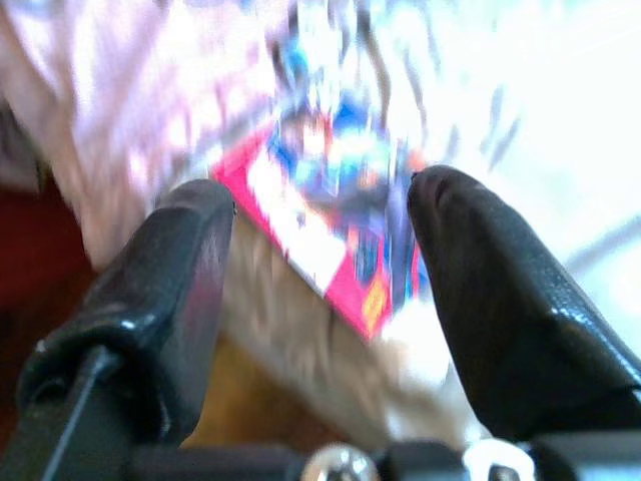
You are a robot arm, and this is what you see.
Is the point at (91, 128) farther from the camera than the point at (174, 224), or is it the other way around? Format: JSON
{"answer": "point at (91, 128)"}

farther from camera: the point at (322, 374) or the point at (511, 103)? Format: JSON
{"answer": "point at (511, 103)"}

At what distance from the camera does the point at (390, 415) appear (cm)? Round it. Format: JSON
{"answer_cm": 31}

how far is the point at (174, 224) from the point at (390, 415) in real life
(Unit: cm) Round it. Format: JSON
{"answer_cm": 30}

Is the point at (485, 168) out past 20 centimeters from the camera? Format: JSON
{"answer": true}

